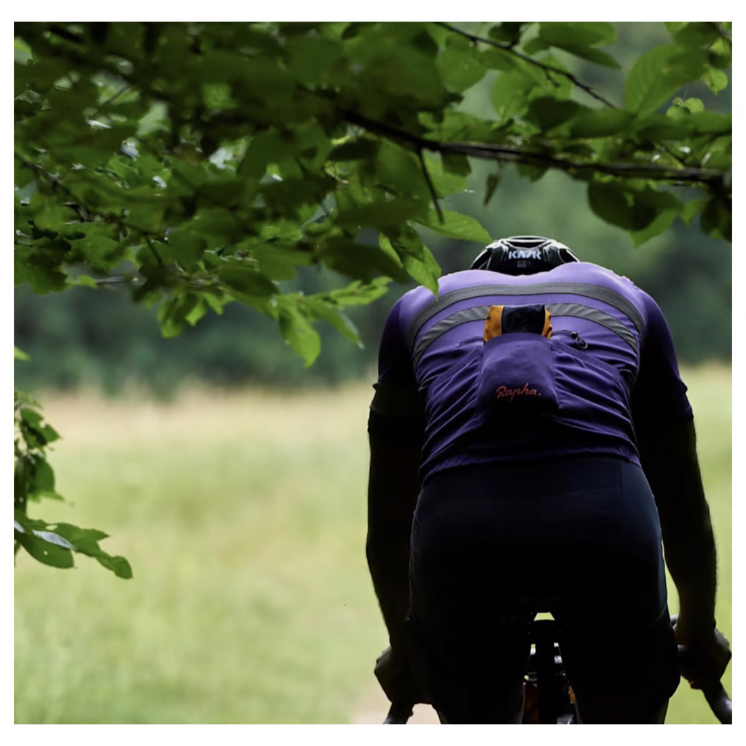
Input: Width of the cyclist at [538, 490] greater than 0.2 m?
A. No B. Yes
Output: B
Input: Depth to the cyclist at [538, 490], please.
A. 2.24 m B. 4.64 m C. 3.22 m
Output: A
Input: If I'm looking through this camera, how far away is the black cycling helmet at [523, 255]?
A. 3.76 m B. 2.60 m C. 1.79 m
Output: B
Input: What depth would a depth sensor at the camera report for the tree branch at [534, 157]?
A. 0.39 m B. 3.51 m C. 0.81 m D. 1.68 m
Output: D
